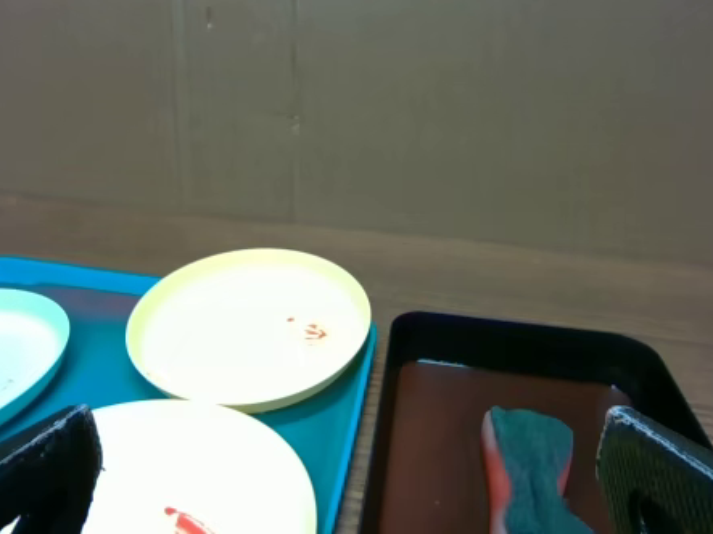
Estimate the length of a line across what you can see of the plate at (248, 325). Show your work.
Actual size ≈ 18.3 cm
Edge pixels: (127, 330), (367, 330)
Apparent size = 367 - 127 = 240 px
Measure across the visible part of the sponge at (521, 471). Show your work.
Actual size ≈ 4.5 cm
Edge pixels: (486, 475), (568, 468)
Apparent size = √((568 - 486)² + (475 - 468)²) = 82 px
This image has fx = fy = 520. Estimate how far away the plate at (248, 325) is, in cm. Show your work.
Distance = focal length · actual size / apparent size = 520 · 18.3 / 240 = 39.6 cm
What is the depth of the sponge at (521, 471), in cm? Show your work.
Distance = focal length · actual size / apparent size = 520 · 4.5 / 82 = 28.5 cm
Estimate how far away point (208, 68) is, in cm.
60.6
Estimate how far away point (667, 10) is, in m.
0.51
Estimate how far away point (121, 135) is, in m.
0.66
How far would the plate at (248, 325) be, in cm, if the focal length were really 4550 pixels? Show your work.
Distance = focal length · actual size / apparent size = 4550 · 18.3 / 240 = 346.9 cm
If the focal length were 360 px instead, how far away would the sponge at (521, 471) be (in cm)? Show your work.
Distance = focal length · actual size / apparent size = 360 · 4.5 / 82 = 19.8 cm
